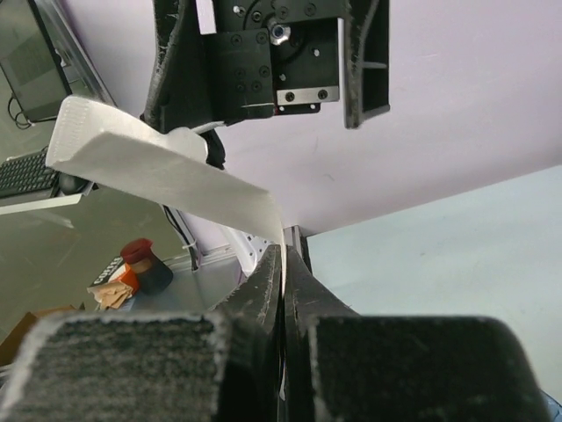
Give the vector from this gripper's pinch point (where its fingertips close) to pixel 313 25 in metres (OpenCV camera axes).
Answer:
(0.018, -0.126, 0.049)

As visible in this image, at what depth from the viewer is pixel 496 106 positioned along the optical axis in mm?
803

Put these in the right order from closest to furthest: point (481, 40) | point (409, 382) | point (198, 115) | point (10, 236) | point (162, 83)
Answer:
point (409, 382) < point (162, 83) < point (198, 115) < point (481, 40) < point (10, 236)

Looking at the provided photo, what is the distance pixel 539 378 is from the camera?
1.528 ft

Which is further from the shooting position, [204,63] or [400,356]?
[204,63]

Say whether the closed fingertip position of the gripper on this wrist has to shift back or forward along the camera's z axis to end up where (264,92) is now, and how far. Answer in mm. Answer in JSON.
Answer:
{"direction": "forward", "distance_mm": 60}

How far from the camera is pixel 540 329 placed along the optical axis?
20.42 inches

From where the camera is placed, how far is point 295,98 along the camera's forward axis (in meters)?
0.214

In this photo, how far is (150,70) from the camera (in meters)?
0.718

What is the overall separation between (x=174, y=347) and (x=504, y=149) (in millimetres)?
1018

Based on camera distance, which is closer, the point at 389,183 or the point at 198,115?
the point at 198,115

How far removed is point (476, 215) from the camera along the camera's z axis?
30.26 inches

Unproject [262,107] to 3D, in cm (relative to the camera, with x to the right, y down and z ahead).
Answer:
(-1.4, -6.5, 21.3)

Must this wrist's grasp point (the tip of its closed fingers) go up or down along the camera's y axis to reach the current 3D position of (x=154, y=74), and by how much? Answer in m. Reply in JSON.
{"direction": "up", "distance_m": 0.080}

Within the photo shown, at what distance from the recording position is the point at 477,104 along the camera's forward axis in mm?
799

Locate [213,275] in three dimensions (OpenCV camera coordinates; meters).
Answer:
(-0.185, 0.163, 0.895)

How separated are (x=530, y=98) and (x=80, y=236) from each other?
5.380 feet

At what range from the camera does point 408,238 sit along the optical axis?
0.778 metres

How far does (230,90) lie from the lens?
8.35 inches

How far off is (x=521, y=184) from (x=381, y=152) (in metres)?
0.335

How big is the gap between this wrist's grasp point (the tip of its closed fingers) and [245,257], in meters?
0.443

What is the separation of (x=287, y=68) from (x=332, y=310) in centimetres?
17.2

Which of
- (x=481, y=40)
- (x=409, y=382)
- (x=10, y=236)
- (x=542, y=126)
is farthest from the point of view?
(x=10, y=236)

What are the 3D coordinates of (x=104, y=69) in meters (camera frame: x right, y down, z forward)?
(-0.381, -0.301, 0.716)

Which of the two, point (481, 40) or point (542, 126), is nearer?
point (481, 40)

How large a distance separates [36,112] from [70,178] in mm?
141
